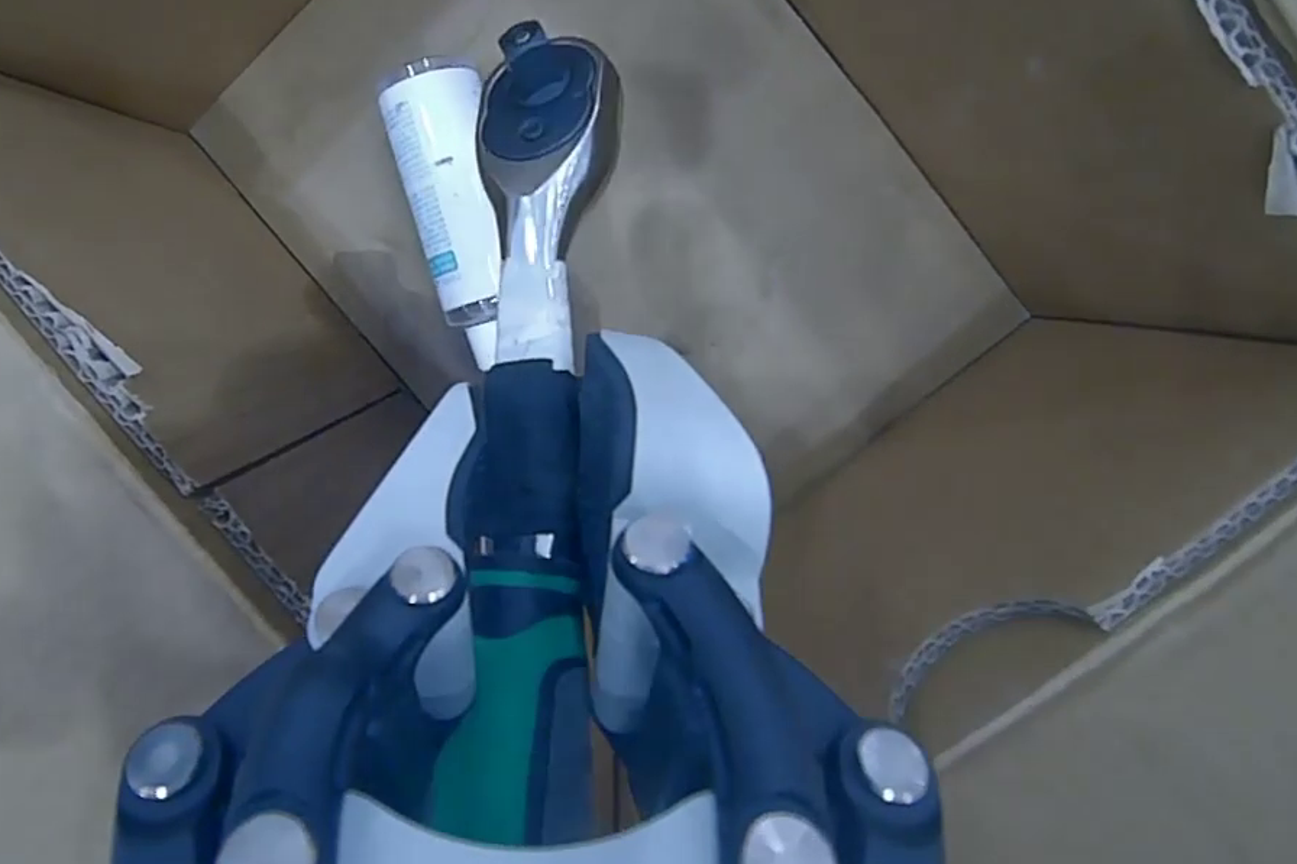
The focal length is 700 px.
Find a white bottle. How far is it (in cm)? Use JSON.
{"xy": [429, 100], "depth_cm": 25.1}
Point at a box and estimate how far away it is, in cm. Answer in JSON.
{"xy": [1060, 168], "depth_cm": 19.3}
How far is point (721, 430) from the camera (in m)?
0.105
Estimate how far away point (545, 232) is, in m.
0.135
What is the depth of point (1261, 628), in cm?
13.2
